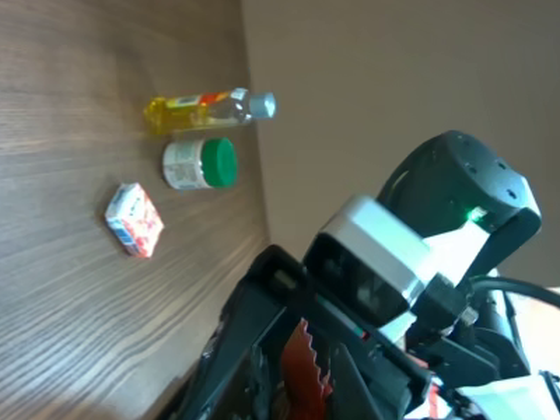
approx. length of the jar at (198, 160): 9.7 cm
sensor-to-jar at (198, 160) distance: 59.3 cm
